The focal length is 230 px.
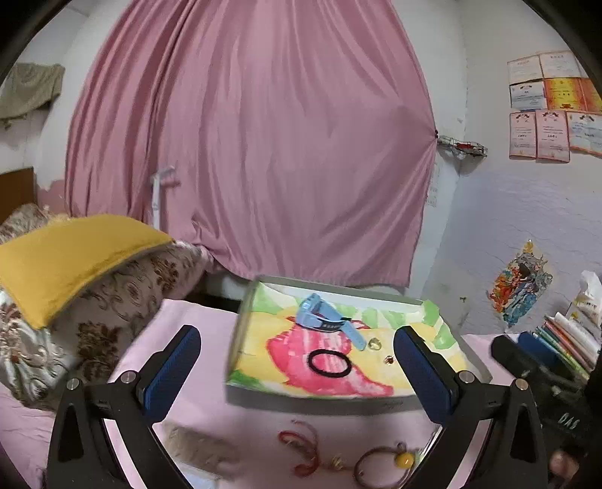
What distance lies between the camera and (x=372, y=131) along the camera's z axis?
1025 millimetres

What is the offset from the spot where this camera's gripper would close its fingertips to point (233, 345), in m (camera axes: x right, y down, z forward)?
(-0.067, 0.052, 0.096)

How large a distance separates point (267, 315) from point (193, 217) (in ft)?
3.450

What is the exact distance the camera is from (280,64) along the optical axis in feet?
2.932

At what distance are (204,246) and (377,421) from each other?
1.186m

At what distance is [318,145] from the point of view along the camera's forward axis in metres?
1.071

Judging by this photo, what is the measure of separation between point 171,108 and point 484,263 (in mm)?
1888

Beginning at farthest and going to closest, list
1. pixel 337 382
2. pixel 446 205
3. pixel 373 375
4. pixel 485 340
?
pixel 446 205 > pixel 485 340 > pixel 373 375 > pixel 337 382

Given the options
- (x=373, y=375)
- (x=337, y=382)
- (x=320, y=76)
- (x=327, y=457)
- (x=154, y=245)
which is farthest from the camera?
(x=320, y=76)

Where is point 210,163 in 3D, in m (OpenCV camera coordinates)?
(-0.460, -0.524, 1.081)

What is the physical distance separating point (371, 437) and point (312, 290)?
27.1 centimetres

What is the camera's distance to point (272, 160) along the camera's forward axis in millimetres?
1108

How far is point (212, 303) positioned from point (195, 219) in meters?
0.509

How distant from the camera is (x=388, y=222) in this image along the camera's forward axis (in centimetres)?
121.0

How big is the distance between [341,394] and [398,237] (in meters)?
1.202

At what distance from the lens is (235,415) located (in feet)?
0.580

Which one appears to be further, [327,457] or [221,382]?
[221,382]

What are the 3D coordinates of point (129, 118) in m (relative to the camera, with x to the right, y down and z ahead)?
(-0.956, -0.823, 0.865)

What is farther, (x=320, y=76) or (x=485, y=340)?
(x=320, y=76)

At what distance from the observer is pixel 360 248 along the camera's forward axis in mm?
1267

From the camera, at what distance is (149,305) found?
0.555 m

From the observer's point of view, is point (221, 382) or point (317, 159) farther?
point (317, 159)

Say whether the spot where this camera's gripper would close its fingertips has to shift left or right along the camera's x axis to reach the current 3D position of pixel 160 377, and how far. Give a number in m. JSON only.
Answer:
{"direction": "left", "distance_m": 0.048}

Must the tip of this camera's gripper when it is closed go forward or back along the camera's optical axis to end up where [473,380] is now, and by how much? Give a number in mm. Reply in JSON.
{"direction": "back", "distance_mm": 74}

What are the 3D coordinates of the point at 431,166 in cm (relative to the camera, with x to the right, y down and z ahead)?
(78.0, -56.1, 110.1)

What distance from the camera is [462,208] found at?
1118mm

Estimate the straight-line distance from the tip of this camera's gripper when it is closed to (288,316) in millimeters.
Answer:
223
